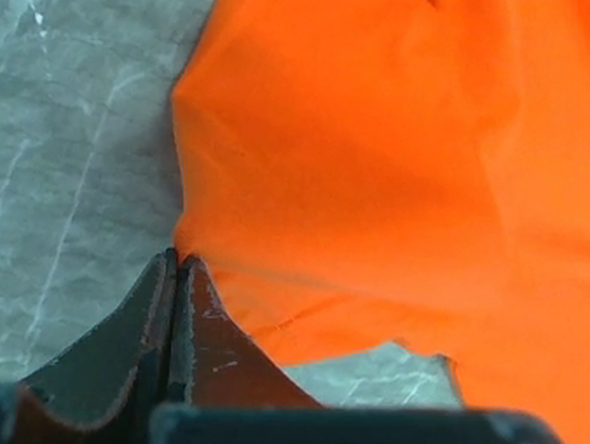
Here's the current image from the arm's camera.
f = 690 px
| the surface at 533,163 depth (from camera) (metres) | 0.294 |
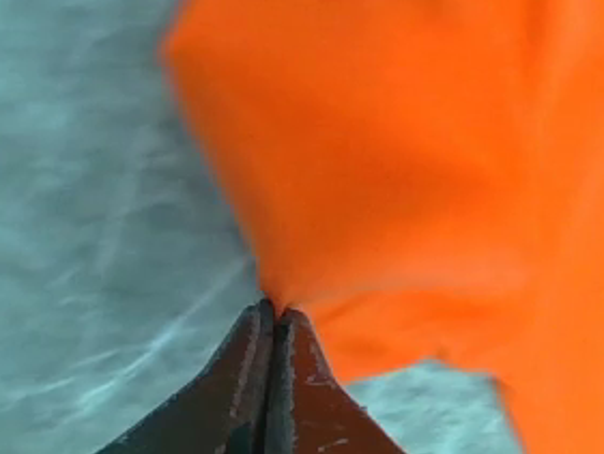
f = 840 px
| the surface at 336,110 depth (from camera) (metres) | 0.228 |
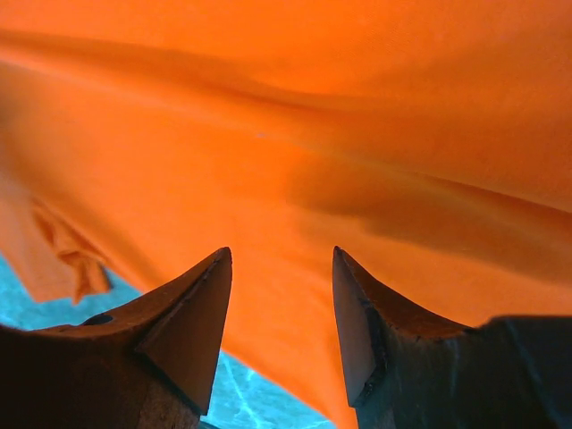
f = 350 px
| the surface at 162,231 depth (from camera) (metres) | 0.229 |
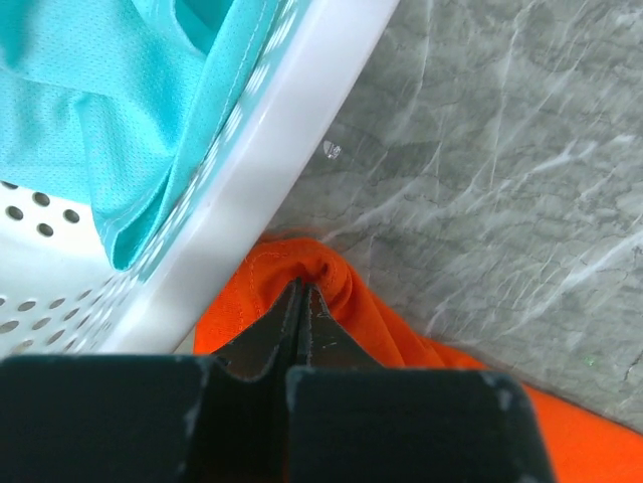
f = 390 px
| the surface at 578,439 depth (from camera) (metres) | 0.204 |
